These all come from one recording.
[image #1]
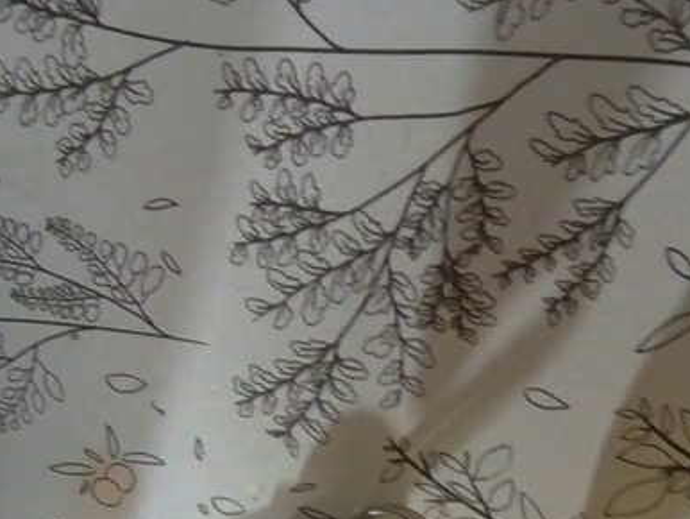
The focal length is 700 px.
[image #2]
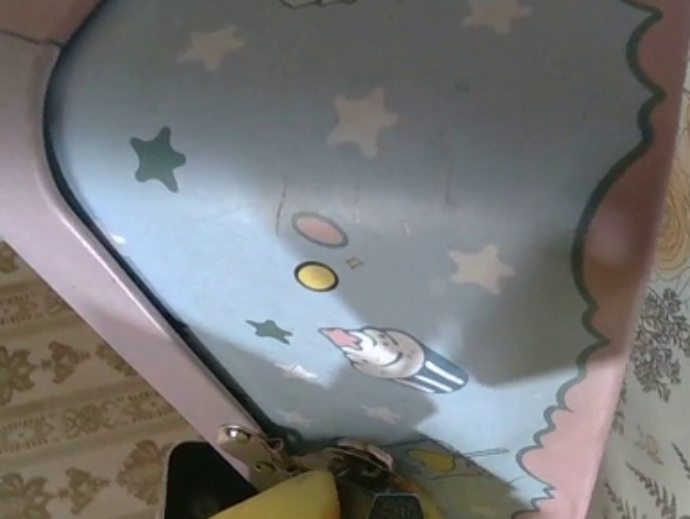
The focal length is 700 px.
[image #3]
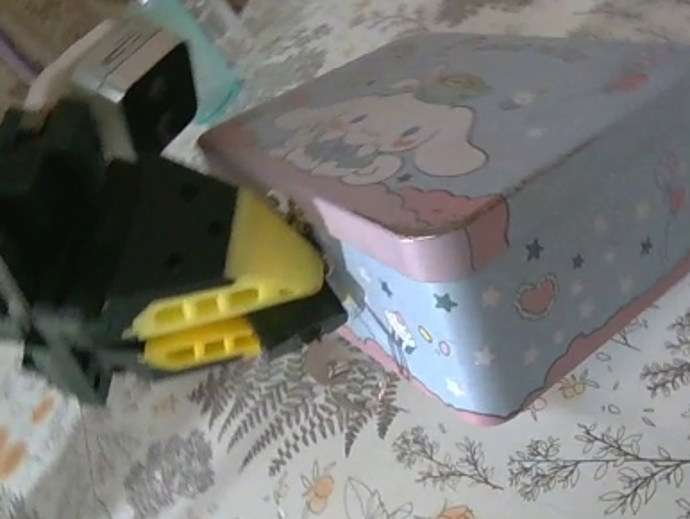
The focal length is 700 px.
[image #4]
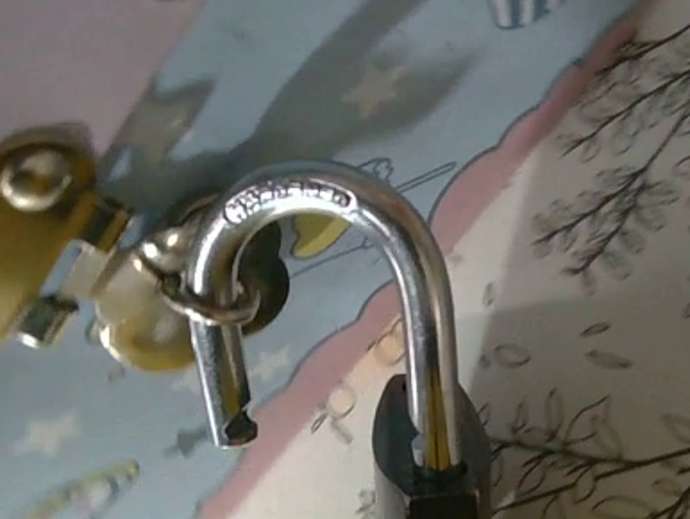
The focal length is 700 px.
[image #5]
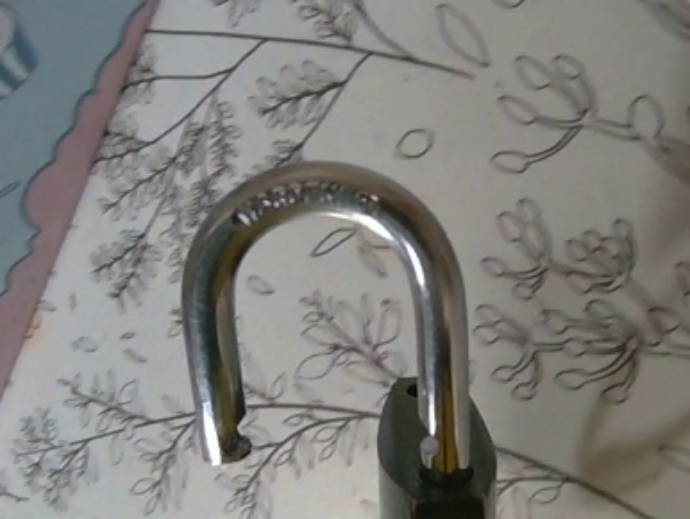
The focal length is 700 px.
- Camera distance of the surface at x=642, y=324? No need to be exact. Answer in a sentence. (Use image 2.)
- The range from the camera to the surface at x=642, y=324 is 24 centimetres.
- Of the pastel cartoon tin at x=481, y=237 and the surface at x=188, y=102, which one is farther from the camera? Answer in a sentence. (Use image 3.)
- Looking at the surface at x=188, y=102 and the pastel cartoon tin at x=481, y=237, the one further back is the surface at x=188, y=102.
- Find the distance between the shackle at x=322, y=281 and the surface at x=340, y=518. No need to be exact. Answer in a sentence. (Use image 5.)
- The straight-line distance between the shackle at x=322, y=281 and the surface at x=340, y=518 is 4 centimetres.
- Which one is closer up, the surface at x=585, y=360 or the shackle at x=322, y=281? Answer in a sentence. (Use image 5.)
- Comparing the surface at x=585, y=360 and the shackle at x=322, y=281, the smaller distance from the camera belongs to the surface at x=585, y=360.
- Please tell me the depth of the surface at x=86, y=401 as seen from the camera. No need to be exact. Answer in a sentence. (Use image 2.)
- In camera coordinates, the surface at x=86, y=401 has a depth of 77 centimetres.
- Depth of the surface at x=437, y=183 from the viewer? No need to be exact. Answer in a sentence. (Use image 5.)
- Looking through the camera, the surface at x=437, y=183 is about 11 centimetres away.
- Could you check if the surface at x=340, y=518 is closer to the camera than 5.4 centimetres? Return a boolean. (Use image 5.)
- False
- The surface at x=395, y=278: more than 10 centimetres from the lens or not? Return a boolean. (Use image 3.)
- True
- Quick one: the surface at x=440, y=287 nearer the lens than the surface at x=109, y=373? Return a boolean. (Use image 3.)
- True
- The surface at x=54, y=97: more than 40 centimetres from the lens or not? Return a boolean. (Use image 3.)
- False
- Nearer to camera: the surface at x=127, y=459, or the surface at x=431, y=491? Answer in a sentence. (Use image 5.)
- The surface at x=127, y=459 and the surface at x=431, y=491 differ in depth, and the closer of them is the surface at x=431, y=491.
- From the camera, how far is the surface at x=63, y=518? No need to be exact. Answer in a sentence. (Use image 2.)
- From the lens, the surface at x=63, y=518 is about 72 centimetres away.
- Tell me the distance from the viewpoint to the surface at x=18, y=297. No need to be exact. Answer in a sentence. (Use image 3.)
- Relative to the camera, the surface at x=18, y=297 sits at a depth of 22 centimetres.
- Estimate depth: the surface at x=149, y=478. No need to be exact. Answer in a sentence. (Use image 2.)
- From where the picture was taken, the surface at x=149, y=478 is about 74 centimetres away.
